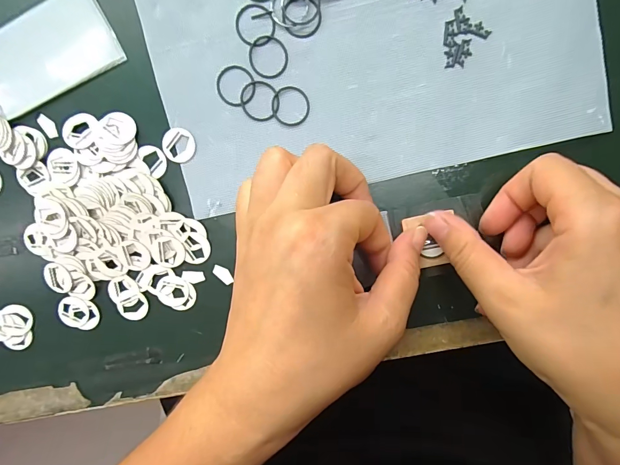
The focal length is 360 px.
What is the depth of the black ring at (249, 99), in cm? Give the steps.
Edges: (236, 105), (280, 105)
True size ≈ 2.4 cm
Size in pixels = 280 − 236 = 44 px
Distance = focal length × true size / size in pixels = 360 × 2.4 / 44 = 19.6 cm
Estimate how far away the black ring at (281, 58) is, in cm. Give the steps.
Edges: (268, 34), (268, 79)
True size ≈ 2.4 cm
Size in pixels = 79 − 34 = 45 px
Distance = focal length × true size / size in pixels = 360 × 2.4 / 45 = 19.2 cm
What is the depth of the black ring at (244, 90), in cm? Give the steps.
Edges: (236, 64), (236, 107)
True size ≈ 2.3 cm
Size in pixels = 107 − 64 = 43 px
Distance = focal length × true size / size in pixels = 360 × 2.3 / 43 = 19.3 cm
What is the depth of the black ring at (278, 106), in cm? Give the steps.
Edges: (290, 85), (290, 127)
True size ≈ 2.2 cm
Size in pixels = 127 − 85 = 42 px
Distance = focal length × true size / size in pixels = 360 × 2.2 / 42 = 18.9 cm
